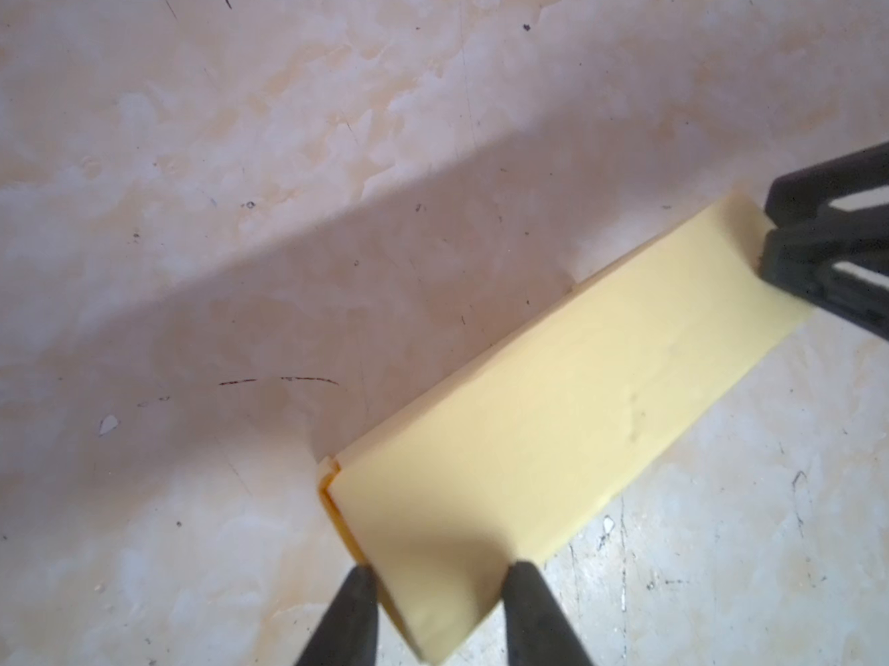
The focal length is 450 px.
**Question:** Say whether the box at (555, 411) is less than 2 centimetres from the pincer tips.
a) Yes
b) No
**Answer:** b) No

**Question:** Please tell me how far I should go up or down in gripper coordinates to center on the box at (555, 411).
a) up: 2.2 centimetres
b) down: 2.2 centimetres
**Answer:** a) up: 2.2 centimetres

